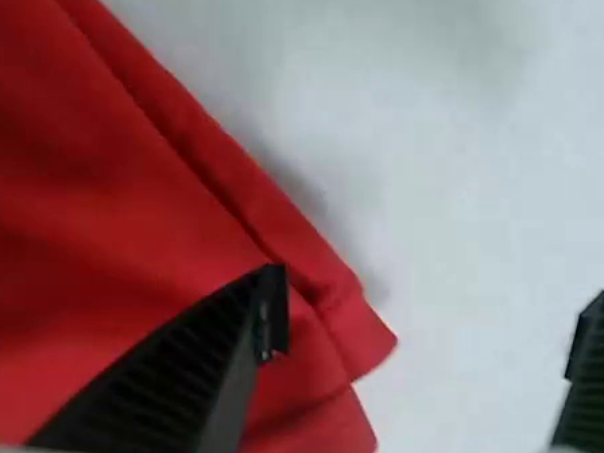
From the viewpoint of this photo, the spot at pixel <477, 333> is 18.0 cm away.
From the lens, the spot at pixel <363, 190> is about 16.2 cm away.
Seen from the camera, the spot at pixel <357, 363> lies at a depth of 17.9 cm.
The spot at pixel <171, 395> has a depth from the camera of 9.3 cm.
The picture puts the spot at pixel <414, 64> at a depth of 15.2 cm.
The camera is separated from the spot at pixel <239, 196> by 16.0 cm.
